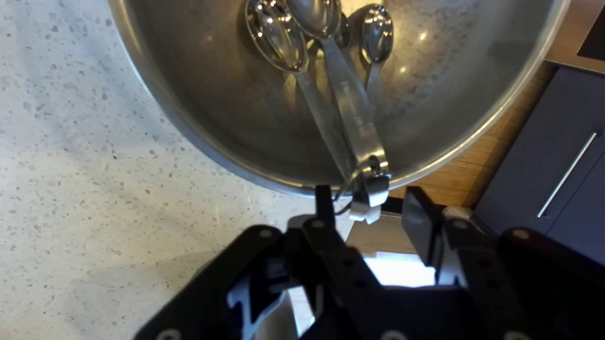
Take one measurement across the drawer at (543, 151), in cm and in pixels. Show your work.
Physical span ≈ 29.6 cm
Edges: (518, 136), (585, 176)
Span in pixels = sqrt((585 - 518)^2 + (176 - 136)^2) = 78 px
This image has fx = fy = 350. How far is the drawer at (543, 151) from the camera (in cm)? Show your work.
Depth = focal length * physical span / span in pixels = 350 * 29.6 / 78 = 132.8 cm
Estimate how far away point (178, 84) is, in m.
0.148
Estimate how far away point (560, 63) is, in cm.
126.0
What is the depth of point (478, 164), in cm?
153.1
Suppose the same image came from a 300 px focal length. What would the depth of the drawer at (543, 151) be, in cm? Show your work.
Depth = focal length * physical span / span in pixels = 300 * 29.6 / 78 = 113.8 cm
